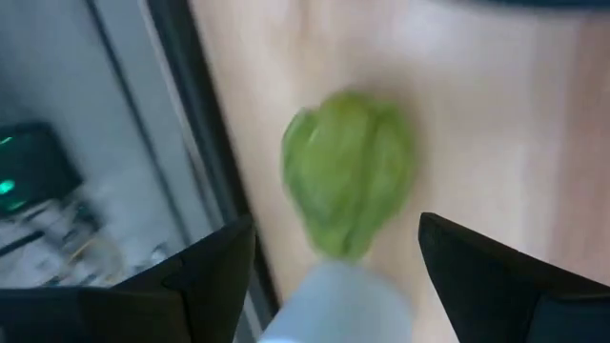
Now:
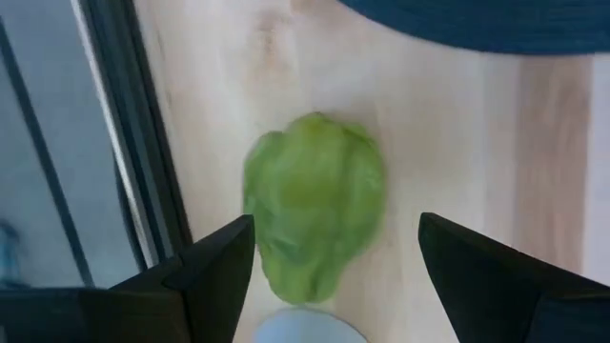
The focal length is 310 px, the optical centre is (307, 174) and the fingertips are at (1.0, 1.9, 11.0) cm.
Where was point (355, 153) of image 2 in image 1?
[379, 133]
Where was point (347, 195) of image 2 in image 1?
[370, 171]
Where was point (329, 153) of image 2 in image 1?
[353, 134]
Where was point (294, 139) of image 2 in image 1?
[324, 118]
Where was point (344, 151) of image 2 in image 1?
[368, 131]
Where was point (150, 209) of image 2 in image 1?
[212, 170]
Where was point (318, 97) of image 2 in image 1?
[356, 70]
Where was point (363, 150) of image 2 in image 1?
[387, 129]
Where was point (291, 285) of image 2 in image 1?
[325, 245]
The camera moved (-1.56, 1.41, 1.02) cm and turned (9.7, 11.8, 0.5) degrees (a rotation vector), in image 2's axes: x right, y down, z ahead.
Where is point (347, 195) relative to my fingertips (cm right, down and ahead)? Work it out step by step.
Same point in image 1: (370, 171)
Lens distortion: small
Without the rotation = (370, 171) rotated by (-9.7, -11.8, -0.5) degrees = (306, 223)
Shift in x = 306 - 347 = -41 px
Pixels from centre = 306 - 307 = -1 px
Depth = (focal length * move right - pixels from centre * move ahead) / shift = (310 * (-1.56) - (-1) * 1.02) / (-41) = (-483.6 - (-1.02)) / (-41) = -482.58 / (-41) = 11.8 cm
Right of the camera = (x - centre x) * depth / focal length = (347 - 307) * 11.8 / 310 = 1.5 cm
Down from the camera = (y - centre y) * depth / focal length = (195 - 174) * 11.8 / 310 = 0.8 cm
From the fingertips = (right, down, depth) - fingertips = (1.5, 0.8, 11.8) - (1.0, 1.9, 11.0) = (0.5, -1.1, 0.8) cm
Between the fingers? maybe
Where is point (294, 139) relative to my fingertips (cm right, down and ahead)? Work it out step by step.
Same point in image 1: (324, 118)
Lens distortion: small
Without the rotation = (324, 118) rotated by (-9.7, -11.8, -0.5) degrees = (260, 171)
Shift in x = 260 - 294 = -34 px
Pixels from centre = 260 - 307 = -47 px
Depth = (focal length * move right - pixels from centre * move ahead) / shift = (310 * (-1.56) - (-47) * 1.02) / (-34) = (-483.6 - (-47.94)) / (-34) = -435.66 / (-34) = 12.8 cm
Right of the camera = (x - centre x) * depth / focal length = (294 - 307) * 12.8 / 310 = -0.5 cm
Down from the camera = (y - centre y) * depth / focal length = (139 - 174) * 12.8 / 310 = -1.4 cm
From the fingertips = (right, down, depth) - fingertips = (-0.5, -1.4, 12.8) - (1.0, 1.9, 11.0) = (-1.5, -3.3, 1.8) cm
Between the fingers? no
